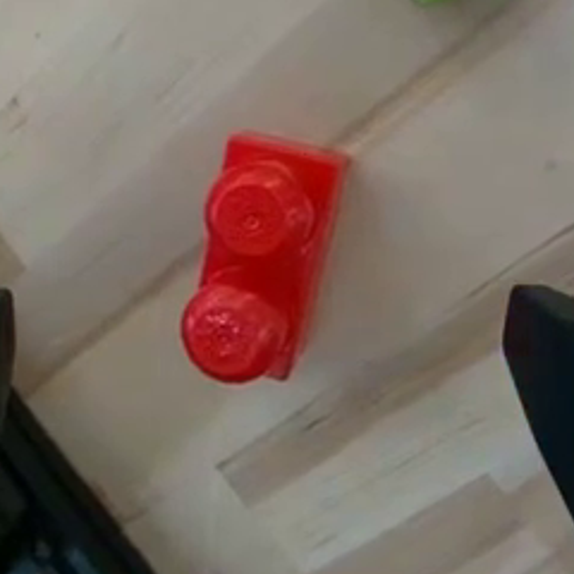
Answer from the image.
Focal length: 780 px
<question>Compute the depth of the small red two-stud block in camera coordinates. Report lengths in millimeters. Number only.</question>
<answer>200</answer>
<question>how long the small red two-stud block in real life
Report lengths in millimeters. Number only.</question>
<answer>64</answer>
<question>the small red two-stud block how wide
Report lengths in millimeters. Number only.</question>
<answer>32</answer>
